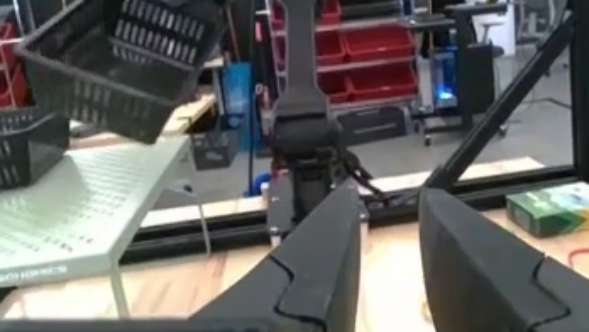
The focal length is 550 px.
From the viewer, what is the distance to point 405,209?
690 millimetres

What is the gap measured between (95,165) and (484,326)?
0.532 metres

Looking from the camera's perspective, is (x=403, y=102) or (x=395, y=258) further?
(x=403, y=102)

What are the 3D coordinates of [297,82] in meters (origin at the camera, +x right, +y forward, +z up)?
(0.004, 0.685, 0.106)

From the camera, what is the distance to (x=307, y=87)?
0.678 meters

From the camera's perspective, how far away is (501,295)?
0.210 ft

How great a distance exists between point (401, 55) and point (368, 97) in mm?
388

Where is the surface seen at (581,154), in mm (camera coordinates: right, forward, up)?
(369, 676, 14)

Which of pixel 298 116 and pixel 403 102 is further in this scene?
pixel 403 102

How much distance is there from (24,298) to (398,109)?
347.1 cm

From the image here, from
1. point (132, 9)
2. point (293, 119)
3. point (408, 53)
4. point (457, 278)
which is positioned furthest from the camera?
point (408, 53)

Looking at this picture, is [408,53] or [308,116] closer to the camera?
[308,116]

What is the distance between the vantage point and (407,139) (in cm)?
372.6

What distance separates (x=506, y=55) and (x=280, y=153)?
12.467ft

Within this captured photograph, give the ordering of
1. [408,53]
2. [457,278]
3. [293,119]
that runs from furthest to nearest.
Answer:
[408,53] → [293,119] → [457,278]

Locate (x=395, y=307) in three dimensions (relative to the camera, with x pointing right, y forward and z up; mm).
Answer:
(94, 512, -130)

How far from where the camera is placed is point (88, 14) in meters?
0.476

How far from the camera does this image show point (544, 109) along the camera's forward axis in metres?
3.865

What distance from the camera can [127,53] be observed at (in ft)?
1.660

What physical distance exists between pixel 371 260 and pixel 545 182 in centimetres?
27.8

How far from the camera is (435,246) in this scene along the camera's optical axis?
0.089 metres

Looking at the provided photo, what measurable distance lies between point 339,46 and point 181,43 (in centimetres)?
344.6

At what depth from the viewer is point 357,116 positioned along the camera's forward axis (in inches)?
152.72
